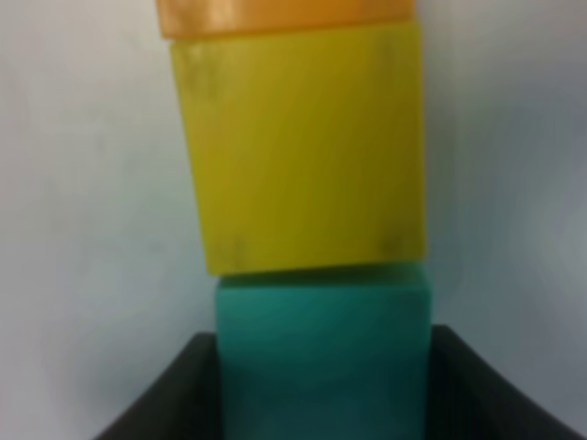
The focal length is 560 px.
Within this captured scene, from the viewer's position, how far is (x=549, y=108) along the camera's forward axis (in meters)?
0.134

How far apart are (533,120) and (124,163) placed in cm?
9.7

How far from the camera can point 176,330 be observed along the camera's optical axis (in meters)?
0.144

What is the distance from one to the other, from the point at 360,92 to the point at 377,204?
0.068 ft

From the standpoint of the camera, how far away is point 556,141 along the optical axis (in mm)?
136

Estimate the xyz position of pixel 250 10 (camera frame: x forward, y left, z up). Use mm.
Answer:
(97, 7, 36)

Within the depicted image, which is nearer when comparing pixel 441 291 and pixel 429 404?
pixel 429 404

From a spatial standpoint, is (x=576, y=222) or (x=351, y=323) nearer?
(x=351, y=323)

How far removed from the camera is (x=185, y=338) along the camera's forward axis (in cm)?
14.5

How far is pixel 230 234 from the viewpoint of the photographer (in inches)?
4.20

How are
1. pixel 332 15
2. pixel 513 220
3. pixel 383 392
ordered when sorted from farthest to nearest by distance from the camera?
pixel 513 220 > pixel 383 392 > pixel 332 15

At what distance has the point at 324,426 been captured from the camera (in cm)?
12.0

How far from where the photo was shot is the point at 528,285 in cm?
14.5

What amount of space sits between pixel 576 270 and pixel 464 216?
3.3 centimetres

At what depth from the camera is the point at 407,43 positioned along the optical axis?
0.098 meters

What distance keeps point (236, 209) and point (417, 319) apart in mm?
43

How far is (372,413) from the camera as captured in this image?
11.9 cm

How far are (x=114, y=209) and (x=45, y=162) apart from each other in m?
0.019

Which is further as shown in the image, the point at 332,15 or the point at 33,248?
the point at 33,248

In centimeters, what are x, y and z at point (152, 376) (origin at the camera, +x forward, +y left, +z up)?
(14.7, 3.7, -4.1)

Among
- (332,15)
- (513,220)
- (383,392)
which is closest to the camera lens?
(332,15)

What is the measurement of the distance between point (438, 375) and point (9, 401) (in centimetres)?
10.9

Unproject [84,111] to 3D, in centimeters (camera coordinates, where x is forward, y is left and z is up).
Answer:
(12.9, 4.8, 2.5)
